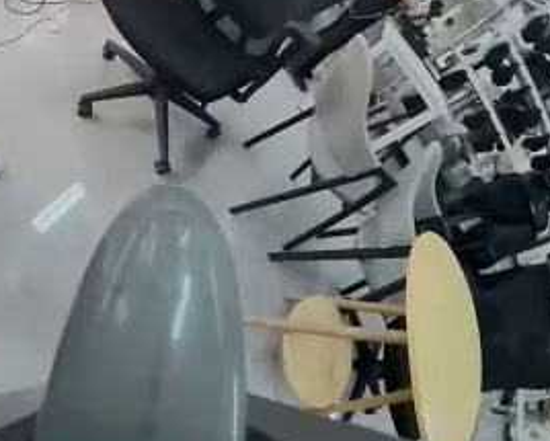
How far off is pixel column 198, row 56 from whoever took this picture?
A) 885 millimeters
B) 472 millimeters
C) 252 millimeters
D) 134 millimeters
A

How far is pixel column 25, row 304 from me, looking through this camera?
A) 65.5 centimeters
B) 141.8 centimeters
A

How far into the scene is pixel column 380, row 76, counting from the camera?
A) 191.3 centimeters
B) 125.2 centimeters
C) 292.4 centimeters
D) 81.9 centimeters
C

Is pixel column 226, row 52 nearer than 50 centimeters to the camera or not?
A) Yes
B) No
B

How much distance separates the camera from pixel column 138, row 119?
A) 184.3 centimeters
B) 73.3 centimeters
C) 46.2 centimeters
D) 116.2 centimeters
D

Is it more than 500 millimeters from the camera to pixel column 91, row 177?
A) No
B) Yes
B

